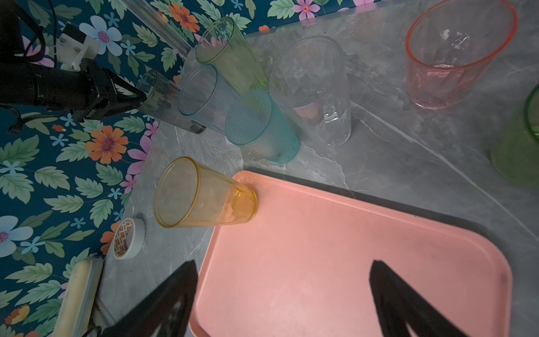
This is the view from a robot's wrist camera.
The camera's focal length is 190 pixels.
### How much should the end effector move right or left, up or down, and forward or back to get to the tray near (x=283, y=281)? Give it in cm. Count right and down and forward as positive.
+0.5, +18.7, +11.5

